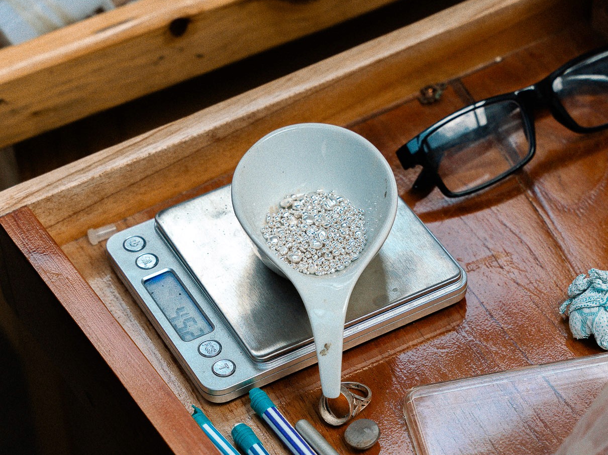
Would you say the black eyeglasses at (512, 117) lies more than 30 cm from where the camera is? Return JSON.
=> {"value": true}
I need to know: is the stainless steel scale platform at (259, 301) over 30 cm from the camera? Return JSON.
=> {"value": true}
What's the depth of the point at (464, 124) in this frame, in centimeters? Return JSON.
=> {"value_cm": 55.4}
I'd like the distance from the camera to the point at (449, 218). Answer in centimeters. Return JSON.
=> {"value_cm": 54.0}
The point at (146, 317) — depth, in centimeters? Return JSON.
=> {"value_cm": 50.9}
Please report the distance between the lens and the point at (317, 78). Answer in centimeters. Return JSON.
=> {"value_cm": 55.9}
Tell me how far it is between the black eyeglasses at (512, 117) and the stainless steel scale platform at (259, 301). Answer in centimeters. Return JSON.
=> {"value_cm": 14.8}
